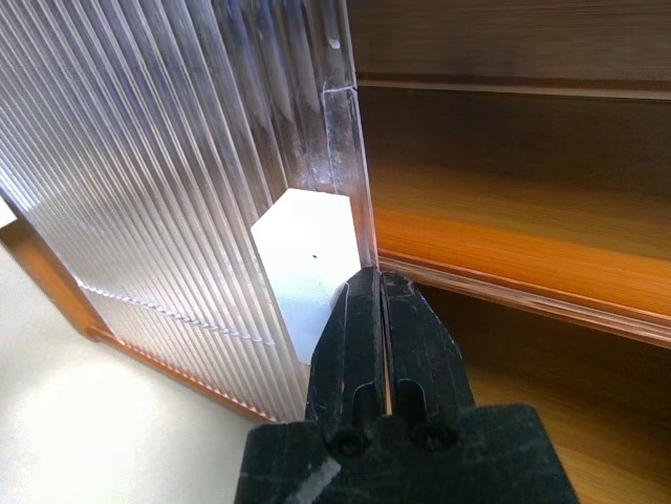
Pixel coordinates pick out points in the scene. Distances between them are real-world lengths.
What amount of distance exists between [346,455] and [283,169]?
0.249 ft

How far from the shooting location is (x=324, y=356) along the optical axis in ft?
0.25

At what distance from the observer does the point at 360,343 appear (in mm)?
78

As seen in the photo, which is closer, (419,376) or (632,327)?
(419,376)

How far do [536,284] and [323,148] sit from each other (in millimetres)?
202

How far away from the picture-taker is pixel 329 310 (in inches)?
4.21

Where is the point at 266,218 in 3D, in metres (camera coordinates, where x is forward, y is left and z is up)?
(0.107, 0.017, 0.008)

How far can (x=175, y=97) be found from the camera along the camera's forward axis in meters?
0.13

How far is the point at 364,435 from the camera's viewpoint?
64 mm

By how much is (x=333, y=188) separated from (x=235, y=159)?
45 millimetres

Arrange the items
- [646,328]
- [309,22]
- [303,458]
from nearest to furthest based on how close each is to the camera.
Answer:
[303,458] → [309,22] → [646,328]

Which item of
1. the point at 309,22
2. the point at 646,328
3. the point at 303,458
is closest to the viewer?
the point at 303,458

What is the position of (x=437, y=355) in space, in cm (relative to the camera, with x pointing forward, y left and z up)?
(7.5, -1.9, -1.9)

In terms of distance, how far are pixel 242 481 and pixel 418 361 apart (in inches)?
1.36

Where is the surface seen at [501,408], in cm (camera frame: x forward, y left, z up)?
(6.5, -2.7, -2.5)

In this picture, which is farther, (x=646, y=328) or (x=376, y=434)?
(x=646, y=328)

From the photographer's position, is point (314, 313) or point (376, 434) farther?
point (314, 313)

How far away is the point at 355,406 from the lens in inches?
2.70

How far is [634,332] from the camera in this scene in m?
0.22

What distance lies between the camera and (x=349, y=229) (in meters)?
0.11

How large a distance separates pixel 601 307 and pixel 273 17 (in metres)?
0.24

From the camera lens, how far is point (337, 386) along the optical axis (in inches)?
2.78
